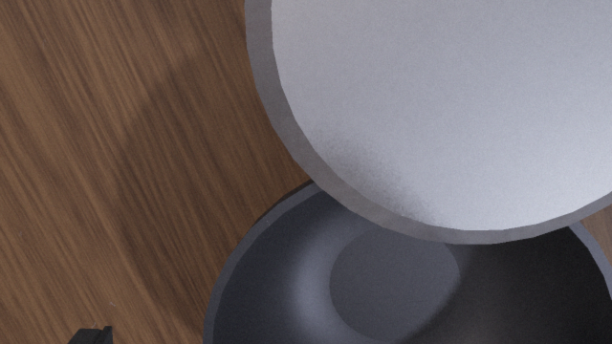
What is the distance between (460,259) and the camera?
21.4 centimetres

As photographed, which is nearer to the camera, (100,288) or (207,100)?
(207,100)

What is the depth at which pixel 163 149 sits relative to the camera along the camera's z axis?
210mm

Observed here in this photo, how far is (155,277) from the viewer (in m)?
0.226

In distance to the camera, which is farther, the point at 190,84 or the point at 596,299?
the point at 190,84

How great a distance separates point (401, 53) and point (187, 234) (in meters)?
0.158

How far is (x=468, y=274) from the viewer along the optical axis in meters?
0.216

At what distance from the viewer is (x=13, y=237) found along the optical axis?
223 mm

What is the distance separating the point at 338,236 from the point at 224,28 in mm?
83

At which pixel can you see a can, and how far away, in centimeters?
[444,109], 7.9 centimeters

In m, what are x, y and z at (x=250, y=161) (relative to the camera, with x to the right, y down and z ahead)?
(-0.020, -0.004, 0.210)

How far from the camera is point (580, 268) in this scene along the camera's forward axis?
179mm

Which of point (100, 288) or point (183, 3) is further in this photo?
point (100, 288)

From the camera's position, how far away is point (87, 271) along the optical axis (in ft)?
0.742

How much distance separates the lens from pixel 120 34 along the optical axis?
0.652 feet

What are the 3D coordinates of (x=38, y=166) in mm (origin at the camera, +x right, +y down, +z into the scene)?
(-96, -2, 214)

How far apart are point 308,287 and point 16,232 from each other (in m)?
0.111

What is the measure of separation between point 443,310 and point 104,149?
13.7cm

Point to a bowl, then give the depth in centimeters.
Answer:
[403, 284], 21.8 centimeters
